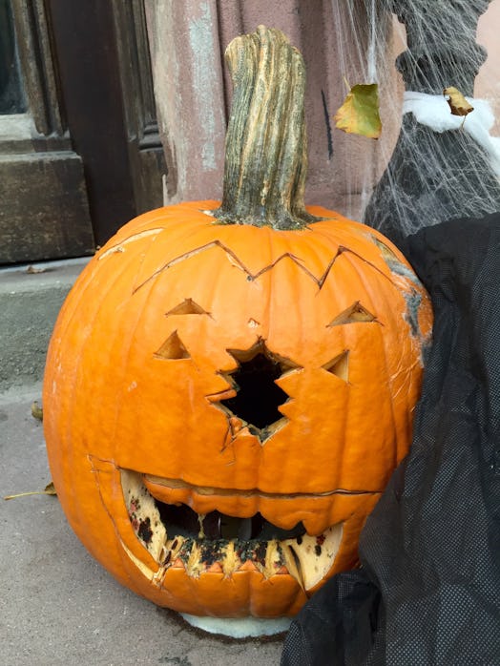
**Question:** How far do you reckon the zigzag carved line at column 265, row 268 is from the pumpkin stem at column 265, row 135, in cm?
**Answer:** Around 13.0 cm, point to point.

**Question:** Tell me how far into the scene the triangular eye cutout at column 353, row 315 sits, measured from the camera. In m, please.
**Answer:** 0.763 m from the camera.

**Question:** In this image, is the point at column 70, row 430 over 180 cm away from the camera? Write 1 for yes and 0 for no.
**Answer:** 0

